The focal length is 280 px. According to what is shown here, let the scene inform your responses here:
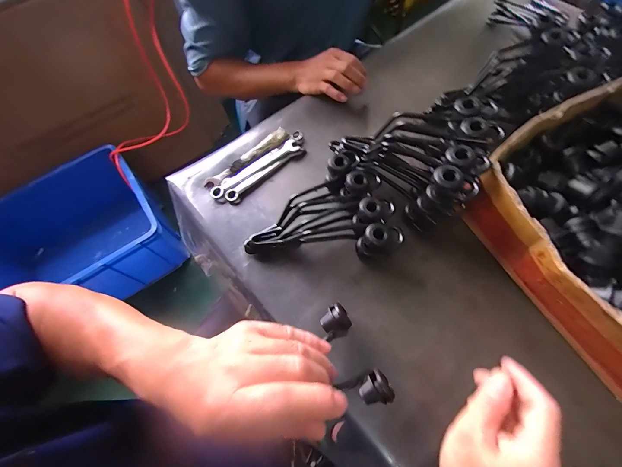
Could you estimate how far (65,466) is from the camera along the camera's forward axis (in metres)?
0.21

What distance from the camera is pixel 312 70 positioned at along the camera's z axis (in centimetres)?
52.8

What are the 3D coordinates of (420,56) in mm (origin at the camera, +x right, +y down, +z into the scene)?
(227, -366, 589)

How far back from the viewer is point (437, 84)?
1.867 feet

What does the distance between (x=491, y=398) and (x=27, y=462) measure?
0.35 meters

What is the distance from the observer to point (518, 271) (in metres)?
0.35

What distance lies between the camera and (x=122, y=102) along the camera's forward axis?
1.12 metres

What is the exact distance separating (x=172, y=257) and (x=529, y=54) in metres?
1.16

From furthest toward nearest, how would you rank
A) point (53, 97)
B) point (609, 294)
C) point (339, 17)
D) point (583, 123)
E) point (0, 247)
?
point (0, 247)
point (53, 97)
point (339, 17)
point (583, 123)
point (609, 294)

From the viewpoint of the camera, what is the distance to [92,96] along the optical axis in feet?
3.35

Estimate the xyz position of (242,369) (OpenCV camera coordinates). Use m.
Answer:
(-0.045, 0.088, 0.185)

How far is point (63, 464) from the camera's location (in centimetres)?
20.7

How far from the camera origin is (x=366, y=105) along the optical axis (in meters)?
0.54

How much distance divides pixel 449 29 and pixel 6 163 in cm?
153.7

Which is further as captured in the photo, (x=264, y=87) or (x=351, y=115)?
(x=264, y=87)

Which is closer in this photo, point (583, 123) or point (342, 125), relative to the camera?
point (583, 123)

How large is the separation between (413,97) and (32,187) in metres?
1.38

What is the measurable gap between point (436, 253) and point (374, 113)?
0.30 metres

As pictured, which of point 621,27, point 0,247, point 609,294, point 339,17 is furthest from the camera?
point 0,247

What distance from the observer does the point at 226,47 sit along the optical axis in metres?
0.61

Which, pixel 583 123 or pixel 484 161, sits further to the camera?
pixel 583 123

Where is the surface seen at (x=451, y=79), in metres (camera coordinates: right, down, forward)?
(0.284, -0.312, 0.576)

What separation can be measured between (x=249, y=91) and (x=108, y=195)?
0.95m
